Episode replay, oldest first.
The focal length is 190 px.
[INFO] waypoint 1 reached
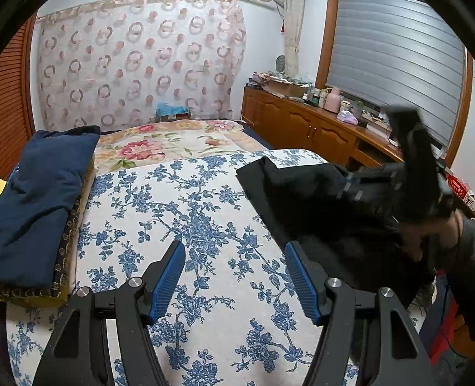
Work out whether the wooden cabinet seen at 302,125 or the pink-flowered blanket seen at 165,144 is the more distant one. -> wooden cabinet
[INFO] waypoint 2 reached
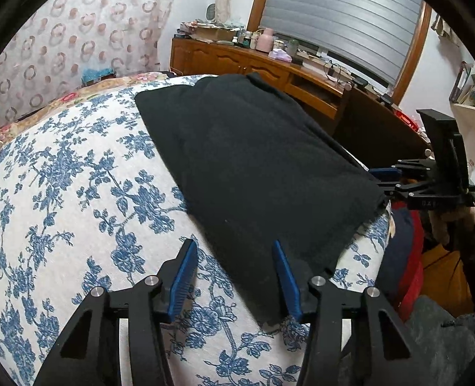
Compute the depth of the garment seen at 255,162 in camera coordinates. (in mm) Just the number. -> 164
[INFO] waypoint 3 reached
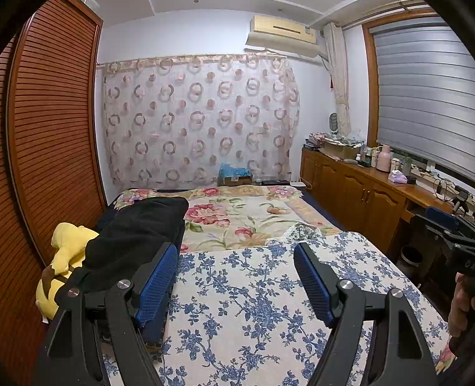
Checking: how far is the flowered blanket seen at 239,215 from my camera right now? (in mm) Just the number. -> 1060
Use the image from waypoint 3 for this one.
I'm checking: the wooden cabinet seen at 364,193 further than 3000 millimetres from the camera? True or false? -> false
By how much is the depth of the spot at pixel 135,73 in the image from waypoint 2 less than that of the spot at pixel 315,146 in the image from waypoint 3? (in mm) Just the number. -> 451
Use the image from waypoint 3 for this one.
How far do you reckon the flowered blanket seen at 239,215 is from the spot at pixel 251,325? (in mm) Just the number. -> 830
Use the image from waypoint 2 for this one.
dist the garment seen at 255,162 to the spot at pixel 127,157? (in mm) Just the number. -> 118
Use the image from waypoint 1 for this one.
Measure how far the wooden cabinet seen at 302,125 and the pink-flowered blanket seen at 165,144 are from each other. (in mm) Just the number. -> 1009
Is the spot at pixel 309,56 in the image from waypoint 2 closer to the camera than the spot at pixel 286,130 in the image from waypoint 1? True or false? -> true
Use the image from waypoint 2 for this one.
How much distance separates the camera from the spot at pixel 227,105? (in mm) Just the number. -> 211
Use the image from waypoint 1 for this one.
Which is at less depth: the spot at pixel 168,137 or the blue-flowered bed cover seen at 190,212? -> blue-flowered bed cover seen at 190,212
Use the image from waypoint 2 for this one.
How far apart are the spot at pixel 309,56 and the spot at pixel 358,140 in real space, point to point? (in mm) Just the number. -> 878
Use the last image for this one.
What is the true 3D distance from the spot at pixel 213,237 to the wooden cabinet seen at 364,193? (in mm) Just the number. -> 1147
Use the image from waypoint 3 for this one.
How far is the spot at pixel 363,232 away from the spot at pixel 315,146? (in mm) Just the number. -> 989
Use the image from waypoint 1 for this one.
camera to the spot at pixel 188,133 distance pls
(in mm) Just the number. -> 1109
